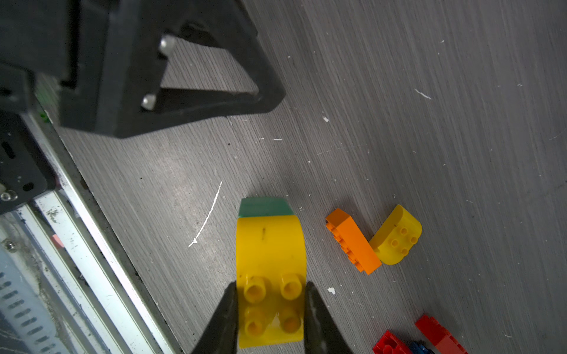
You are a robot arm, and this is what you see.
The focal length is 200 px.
> Which lies at the greater depth: the spot at pixel <299, 137> or the yellow rounded lego brick seen at <271, 252>?
spot at pixel <299, 137>
> Let me know the depth of the spot at pixel <432, 264>. Measure in cm. Round it. Just the number.
25
> Depth estimate for the spot at pixel <217, 170>, please. Measure in cm. Round it. Just the number.
21
> How far away from the viewer does the spot at pixel <141, 75> sit, in cm? Round it. Just the number.
6
> Please report the distance between the lens and the spot at pixel <267, 157>. Measure in cm. Round it. Just the number.
22
> In this picture, how far from the camera is the spot at pixel <274, 248>, in cm? Round it. Just the number.
9
> How far into the scene is the spot at pixel <311, 246>, counting from the camera, in cm? Round it. Just the number.
23
